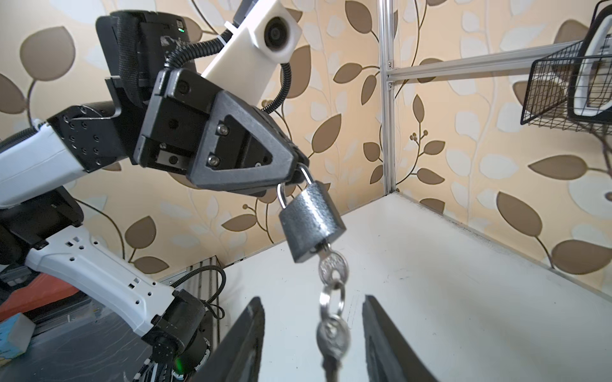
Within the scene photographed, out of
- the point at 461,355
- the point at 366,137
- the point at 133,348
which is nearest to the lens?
the point at 461,355

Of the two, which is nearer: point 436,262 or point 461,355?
point 461,355

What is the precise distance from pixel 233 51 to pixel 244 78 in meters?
0.019

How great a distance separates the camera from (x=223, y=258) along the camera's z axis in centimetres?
74.0

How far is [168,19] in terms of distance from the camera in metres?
0.188

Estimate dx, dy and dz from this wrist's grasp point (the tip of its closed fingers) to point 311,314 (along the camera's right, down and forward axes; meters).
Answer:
(-0.004, 0.224, 0.393)

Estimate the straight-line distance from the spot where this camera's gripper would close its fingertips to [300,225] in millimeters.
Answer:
36

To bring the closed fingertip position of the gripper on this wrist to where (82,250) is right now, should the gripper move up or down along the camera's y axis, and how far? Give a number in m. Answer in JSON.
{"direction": "down", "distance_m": 0.042}

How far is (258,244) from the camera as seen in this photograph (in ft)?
2.558

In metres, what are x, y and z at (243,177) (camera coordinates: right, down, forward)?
(-0.046, -0.005, 0.139)

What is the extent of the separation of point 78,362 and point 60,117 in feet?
1.907

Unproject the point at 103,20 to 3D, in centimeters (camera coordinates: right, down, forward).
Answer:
(-18.5, -13.6, 18.8)

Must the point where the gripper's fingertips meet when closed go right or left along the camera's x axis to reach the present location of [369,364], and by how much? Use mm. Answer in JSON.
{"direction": "right", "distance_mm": 24}

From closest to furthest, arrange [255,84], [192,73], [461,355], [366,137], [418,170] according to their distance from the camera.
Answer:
[192,73]
[255,84]
[461,355]
[418,170]
[366,137]

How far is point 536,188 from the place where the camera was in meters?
0.485

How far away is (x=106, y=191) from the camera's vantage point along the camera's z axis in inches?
21.72

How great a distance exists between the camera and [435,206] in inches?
29.82

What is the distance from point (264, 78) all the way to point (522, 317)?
58.9cm

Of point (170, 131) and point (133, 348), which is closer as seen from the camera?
point (170, 131)

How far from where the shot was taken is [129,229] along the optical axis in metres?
0.599

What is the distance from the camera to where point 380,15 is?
2.294 ft

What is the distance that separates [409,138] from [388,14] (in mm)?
384

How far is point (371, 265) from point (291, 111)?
492 mm

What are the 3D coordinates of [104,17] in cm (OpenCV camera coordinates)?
(-18.3, -13.7, 18.7)

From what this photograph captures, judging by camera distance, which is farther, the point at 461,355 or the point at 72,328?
the point at 72,328

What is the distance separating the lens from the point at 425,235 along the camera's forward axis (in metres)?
0.640

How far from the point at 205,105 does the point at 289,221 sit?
10.0cm
